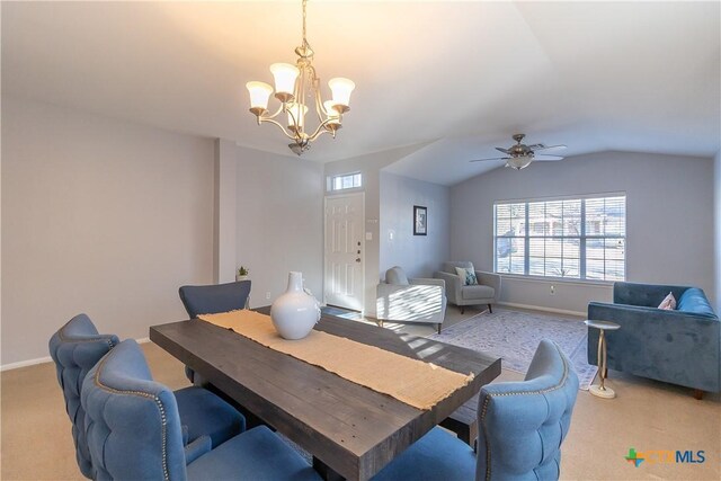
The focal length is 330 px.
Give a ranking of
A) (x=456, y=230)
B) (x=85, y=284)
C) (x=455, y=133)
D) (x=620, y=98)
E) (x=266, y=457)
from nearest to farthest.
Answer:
(x=266, y=457)
(x=620, y=98)
(x=85, y=284)
(x=455, y=133)
(x=456, y=230)

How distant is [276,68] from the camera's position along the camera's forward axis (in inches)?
68.3

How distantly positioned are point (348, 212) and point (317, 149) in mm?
1113

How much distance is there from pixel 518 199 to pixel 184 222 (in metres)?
5.48

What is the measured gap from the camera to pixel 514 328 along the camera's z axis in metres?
4.48

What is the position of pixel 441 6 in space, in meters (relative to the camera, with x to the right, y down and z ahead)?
(0.48, -1.39, 1.93)

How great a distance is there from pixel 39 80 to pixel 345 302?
4336 millimetres

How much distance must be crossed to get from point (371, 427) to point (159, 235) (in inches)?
156

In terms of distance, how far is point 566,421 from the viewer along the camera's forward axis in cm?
90

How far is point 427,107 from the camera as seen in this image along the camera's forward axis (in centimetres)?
339

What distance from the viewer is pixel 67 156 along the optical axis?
337 centimetres

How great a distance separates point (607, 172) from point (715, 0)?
159 inches

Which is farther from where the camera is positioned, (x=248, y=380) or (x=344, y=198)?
(x=344, y=198)

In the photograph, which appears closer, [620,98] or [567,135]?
[620,98]

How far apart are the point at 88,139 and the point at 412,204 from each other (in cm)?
442

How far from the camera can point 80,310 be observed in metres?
3.46

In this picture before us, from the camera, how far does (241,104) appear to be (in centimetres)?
326

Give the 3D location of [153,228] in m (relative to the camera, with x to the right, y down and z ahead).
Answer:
(-2.49, -0.15, 3.92)

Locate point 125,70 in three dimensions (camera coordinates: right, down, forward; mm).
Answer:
(-1884, -1364, 2611)

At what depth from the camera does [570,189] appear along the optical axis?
543cm

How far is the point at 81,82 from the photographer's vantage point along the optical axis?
281 centimetres

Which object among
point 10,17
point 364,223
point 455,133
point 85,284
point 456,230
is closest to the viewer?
point 10,17

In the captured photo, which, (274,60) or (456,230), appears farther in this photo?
(456,230)
